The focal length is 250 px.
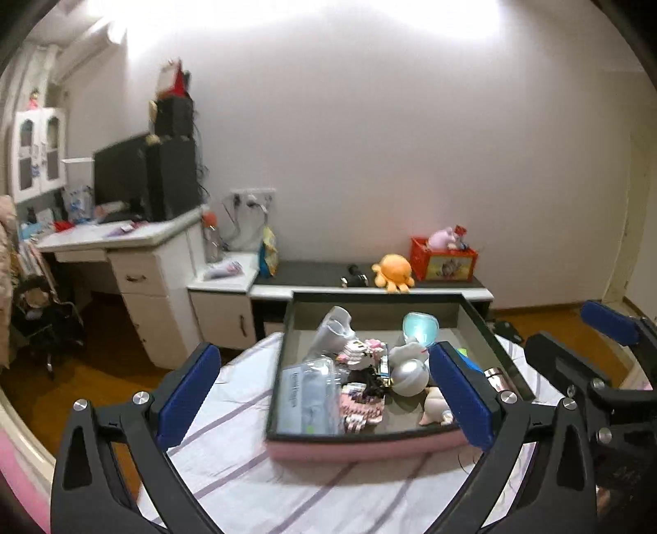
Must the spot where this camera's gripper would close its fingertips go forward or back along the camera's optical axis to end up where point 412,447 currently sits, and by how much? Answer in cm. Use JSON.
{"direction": "forward", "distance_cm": 4.6}

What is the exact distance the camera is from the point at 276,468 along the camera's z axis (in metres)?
0.180

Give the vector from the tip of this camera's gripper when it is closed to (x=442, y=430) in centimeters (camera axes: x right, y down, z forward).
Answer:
(10.4, 10.2, 3.7)

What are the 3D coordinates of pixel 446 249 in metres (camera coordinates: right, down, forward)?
(0.616, -0.104, 1.150)

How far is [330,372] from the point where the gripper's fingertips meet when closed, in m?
0.113

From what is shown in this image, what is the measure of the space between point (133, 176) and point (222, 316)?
88.8 centimetres

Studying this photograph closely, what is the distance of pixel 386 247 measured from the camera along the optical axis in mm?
1331

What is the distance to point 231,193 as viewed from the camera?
121.3 centimetres

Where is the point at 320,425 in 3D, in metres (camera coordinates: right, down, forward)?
(-0.001, 0.132, 0.187)

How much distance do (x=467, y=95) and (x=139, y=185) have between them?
1.805 m

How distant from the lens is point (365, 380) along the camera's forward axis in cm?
25.4

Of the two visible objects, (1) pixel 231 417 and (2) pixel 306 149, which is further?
(2) pixel 306 149

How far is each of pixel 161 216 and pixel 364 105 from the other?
3.491 feet

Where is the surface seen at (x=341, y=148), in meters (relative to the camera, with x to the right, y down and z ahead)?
(0.095, -0.585, 1.120)

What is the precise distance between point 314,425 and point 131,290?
1.050 m

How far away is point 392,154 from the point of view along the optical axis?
1123 mm

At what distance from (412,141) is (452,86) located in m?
0.434

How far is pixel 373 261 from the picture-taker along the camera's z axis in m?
1.364

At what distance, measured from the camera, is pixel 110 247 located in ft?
2.541

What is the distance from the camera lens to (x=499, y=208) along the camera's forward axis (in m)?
1.208

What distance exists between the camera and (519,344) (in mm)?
1203

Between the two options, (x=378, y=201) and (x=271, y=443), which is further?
(x=378, y=201)

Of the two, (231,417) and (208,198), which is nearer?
(231,417)

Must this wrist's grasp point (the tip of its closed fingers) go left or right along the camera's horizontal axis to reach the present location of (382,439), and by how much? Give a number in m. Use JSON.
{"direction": "right", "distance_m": 0.050}

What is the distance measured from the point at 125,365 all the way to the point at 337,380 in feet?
4.832

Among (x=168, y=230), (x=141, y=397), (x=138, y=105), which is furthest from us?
(x=138, y=105)

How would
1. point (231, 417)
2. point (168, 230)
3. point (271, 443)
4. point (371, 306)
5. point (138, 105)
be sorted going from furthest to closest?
point (138, 105) → point (168, 230) → point (371, 306) → point (231, 417) → point (271, 443)
